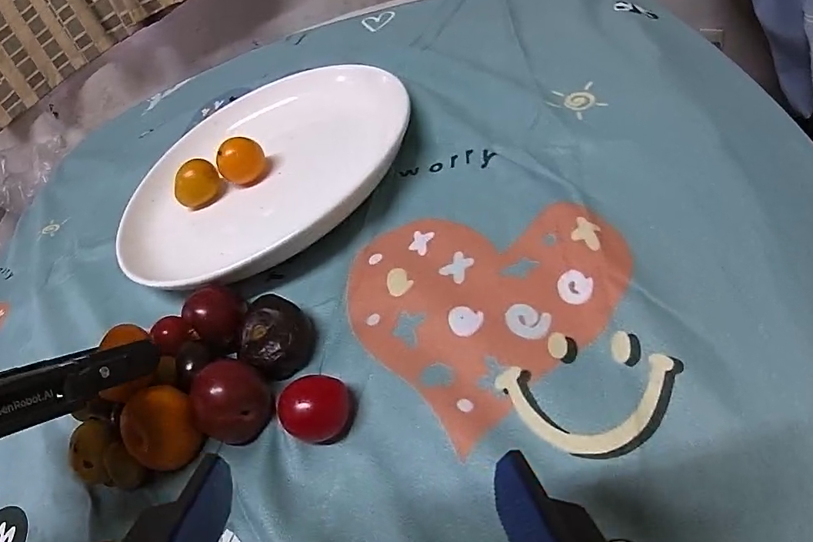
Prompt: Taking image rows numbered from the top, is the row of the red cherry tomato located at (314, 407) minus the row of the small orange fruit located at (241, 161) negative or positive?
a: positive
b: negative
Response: a: positive

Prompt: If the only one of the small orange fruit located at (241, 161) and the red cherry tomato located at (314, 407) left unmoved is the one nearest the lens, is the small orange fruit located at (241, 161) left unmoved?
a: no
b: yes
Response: a: no

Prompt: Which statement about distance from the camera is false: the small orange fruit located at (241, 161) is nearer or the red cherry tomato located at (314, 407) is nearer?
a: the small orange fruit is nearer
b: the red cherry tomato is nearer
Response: a: the small orange fruit is nearer

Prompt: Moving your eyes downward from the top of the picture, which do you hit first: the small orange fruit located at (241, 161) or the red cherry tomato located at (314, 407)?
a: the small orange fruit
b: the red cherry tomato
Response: a: the small orange fruit

